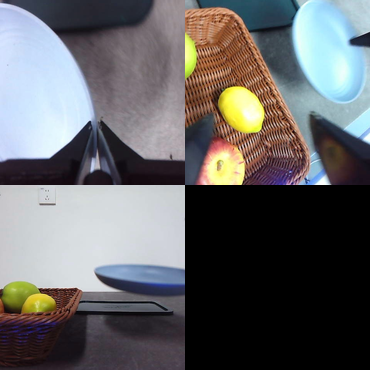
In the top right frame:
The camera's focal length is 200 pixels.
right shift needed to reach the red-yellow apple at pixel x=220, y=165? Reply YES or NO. NO
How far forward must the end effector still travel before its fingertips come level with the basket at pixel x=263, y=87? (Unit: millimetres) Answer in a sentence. Along where the gripper points, the separation between its tips and the basket at pixel x=263, y=87 is 191 millimetres.
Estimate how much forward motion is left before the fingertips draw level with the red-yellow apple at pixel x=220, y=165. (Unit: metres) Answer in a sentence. The axial distance from the jaws to the red-yellow apple at pixel x=220, y=165 is 0.064 metres.
